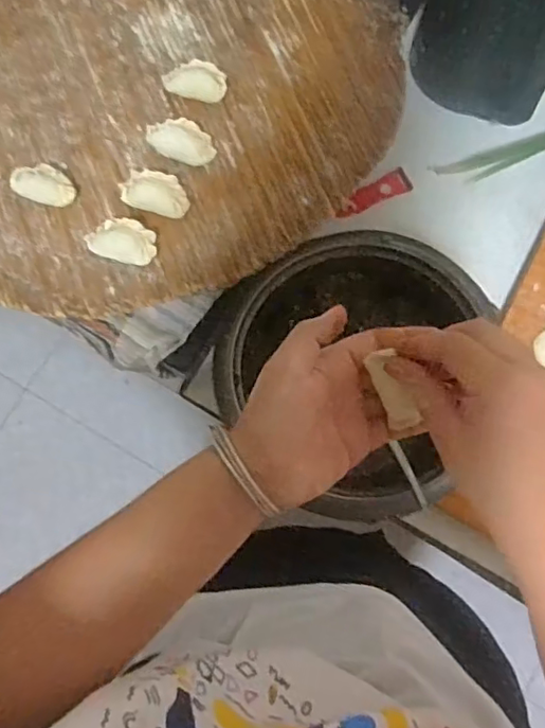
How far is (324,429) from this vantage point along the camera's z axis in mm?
369

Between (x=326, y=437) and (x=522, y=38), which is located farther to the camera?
(x=522, y=38)

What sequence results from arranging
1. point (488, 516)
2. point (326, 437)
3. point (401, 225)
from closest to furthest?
1. point (488, 516)
2. point (326, 437)
3. point (401, 225)

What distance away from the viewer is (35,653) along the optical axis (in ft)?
1.064

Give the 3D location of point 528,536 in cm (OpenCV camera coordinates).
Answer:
(12.8, 8.6, 31.6)

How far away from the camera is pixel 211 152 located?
20.58 inches

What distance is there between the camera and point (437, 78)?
73.7cm

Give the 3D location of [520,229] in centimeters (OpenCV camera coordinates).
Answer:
(27.9, -15.2, 69.9)

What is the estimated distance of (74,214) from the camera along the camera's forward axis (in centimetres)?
52.9

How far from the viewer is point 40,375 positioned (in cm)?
145.1

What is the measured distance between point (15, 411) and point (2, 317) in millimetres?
220

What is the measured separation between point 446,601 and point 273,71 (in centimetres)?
56.6

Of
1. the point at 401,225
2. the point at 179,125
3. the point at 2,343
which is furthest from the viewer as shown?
the point at 2,343

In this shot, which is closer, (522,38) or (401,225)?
(522,38)

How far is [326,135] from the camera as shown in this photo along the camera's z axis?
54.1 cm

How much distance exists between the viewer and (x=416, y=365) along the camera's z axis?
0.351m

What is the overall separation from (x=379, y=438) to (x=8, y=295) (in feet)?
1.053

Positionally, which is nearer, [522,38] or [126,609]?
[126,609]

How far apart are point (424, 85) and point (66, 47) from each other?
426 mm

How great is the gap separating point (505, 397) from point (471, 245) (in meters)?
0.424

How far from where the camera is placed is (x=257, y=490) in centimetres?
34.8

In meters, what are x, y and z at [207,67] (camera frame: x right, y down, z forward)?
(-0.055, -0.255, 0.531)

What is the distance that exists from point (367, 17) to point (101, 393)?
106.4 cm
